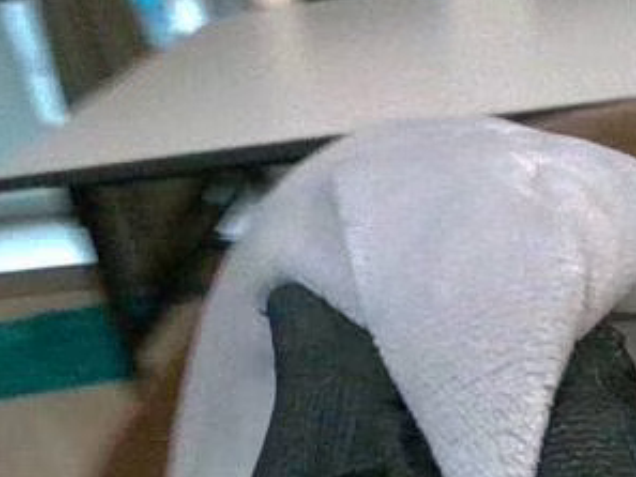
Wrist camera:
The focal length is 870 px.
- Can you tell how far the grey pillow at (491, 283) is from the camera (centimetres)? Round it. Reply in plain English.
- Estimated at 7 cm.
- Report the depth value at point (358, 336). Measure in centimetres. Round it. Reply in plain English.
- It's 7 cm away.
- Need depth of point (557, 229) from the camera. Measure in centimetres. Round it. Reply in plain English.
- It's about 7 cm away.
